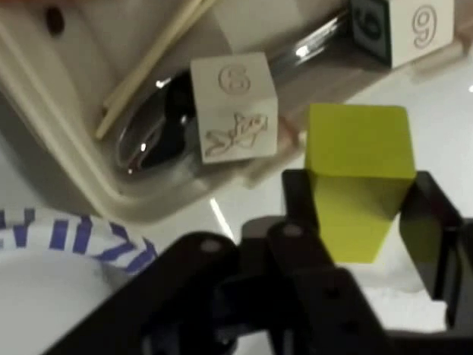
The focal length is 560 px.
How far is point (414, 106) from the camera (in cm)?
27.4
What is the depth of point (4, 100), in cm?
22.4
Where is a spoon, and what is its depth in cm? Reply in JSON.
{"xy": [156, 142], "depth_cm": 22.1}
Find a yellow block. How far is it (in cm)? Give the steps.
Pixel: (358, 138)
Opposite edges: (311, 183), (411, 183)
Apparent size = 411 − 311 = 100 px
True size ≈ 2.8 cm
Depth = focal length × true size / apparent size = 560 × 2.8 / 100 = 15.7 cm
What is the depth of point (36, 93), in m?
0.20
